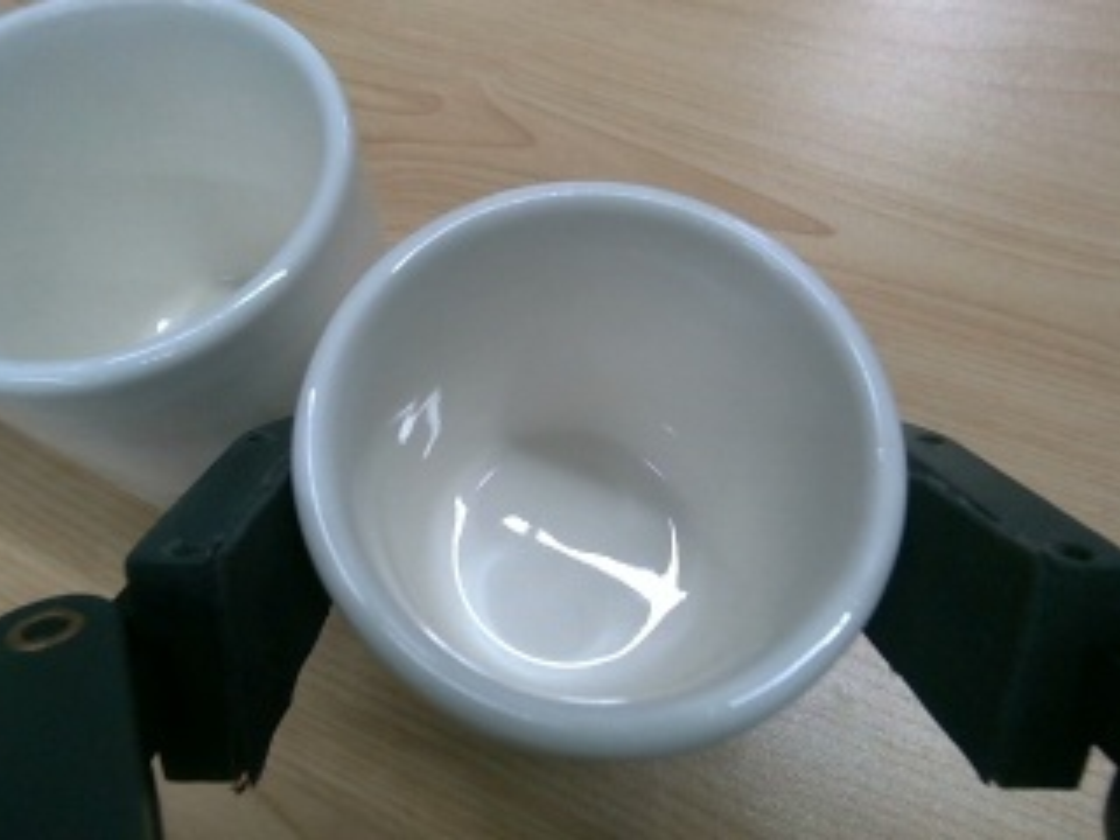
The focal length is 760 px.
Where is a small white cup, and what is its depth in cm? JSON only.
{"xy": [600, 474], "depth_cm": 10.4}
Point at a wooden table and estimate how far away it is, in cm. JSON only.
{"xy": [1006, 159], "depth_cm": 17.9}
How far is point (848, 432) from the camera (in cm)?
7.1
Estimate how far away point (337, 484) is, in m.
0.068
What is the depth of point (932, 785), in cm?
12.8
